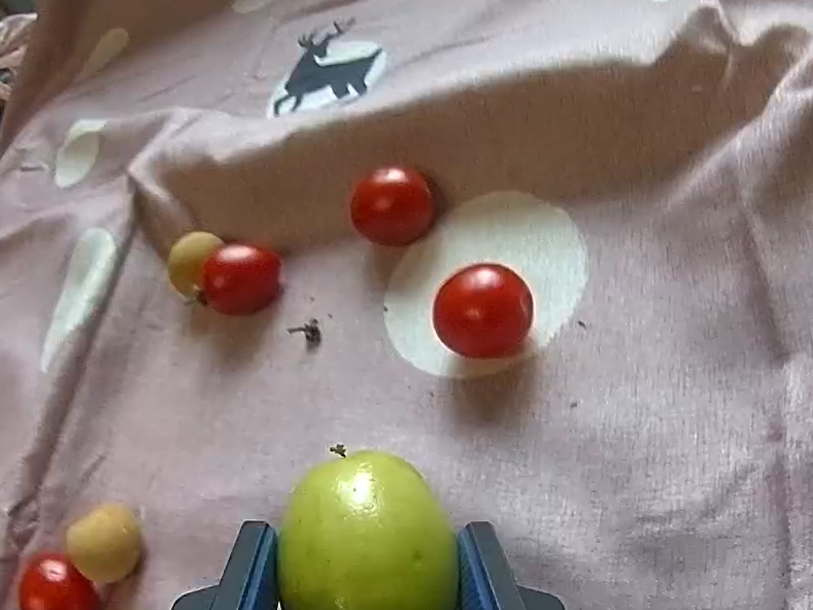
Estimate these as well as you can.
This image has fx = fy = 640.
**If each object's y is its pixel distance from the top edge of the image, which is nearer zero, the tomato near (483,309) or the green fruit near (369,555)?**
The tomato.

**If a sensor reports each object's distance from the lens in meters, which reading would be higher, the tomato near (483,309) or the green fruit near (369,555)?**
The tomato.

